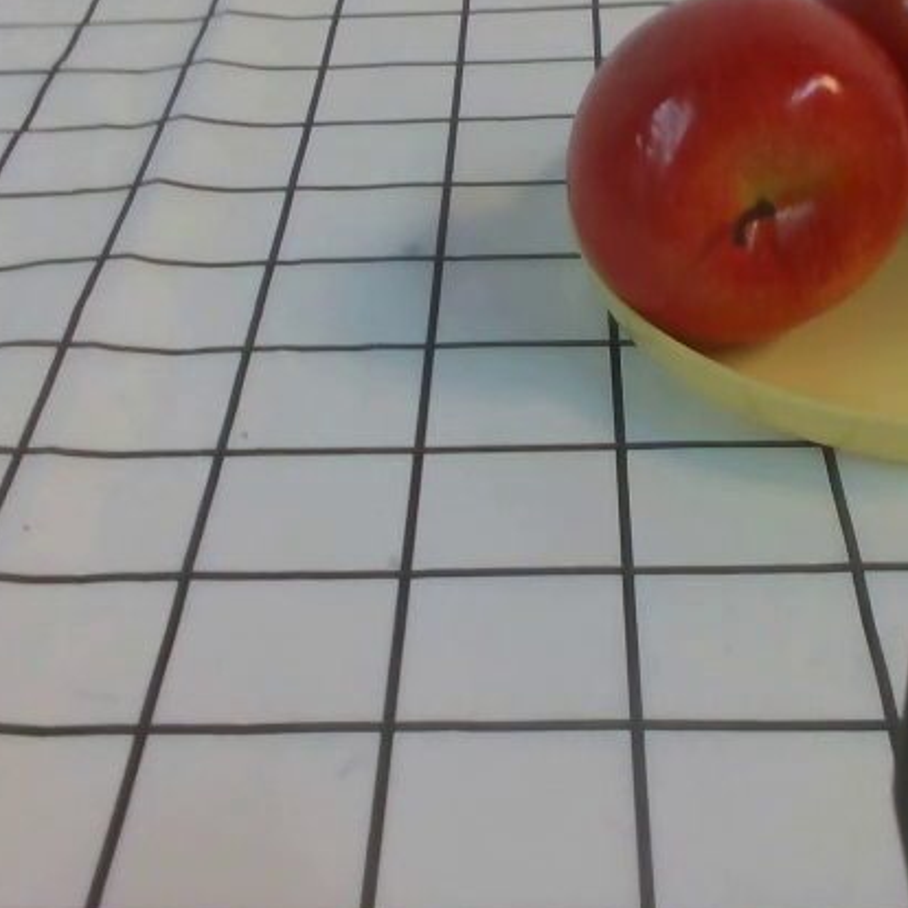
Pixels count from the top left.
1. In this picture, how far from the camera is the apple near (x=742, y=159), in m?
About 0.289 metres.
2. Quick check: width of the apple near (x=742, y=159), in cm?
Just about 8.0 centimetres.
